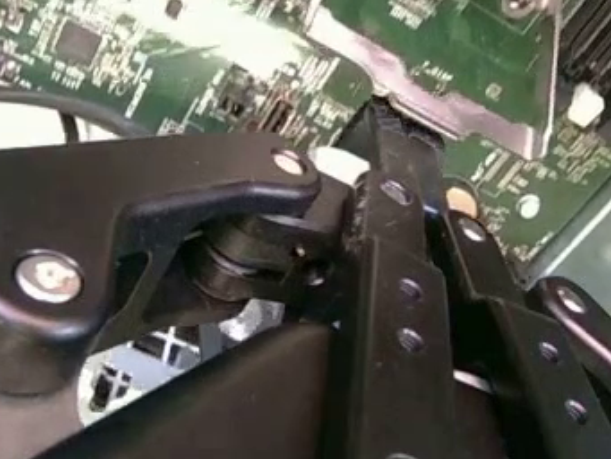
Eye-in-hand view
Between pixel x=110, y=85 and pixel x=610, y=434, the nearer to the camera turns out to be pixel x=610, y=434.
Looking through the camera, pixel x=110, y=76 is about 8.2 in away.
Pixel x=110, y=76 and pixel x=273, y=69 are 1.9 in apart.
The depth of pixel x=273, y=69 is 8.1 in.
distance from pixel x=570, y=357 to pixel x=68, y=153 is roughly 2.8 in
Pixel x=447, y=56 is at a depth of 7.9 in.
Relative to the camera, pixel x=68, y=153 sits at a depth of 3.5 in.
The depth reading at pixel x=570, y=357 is 3.7 in.
